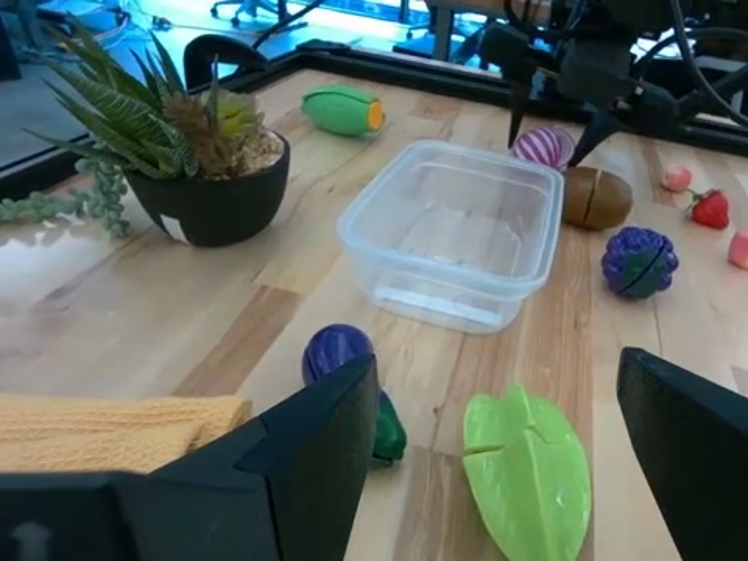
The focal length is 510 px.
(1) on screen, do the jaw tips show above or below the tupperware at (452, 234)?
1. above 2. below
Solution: 2
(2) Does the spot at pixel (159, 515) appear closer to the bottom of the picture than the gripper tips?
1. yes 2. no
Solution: 1
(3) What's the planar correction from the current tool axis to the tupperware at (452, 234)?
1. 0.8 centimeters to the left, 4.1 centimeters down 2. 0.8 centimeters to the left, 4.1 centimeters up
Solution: 1
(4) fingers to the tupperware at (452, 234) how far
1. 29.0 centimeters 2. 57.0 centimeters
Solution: 1
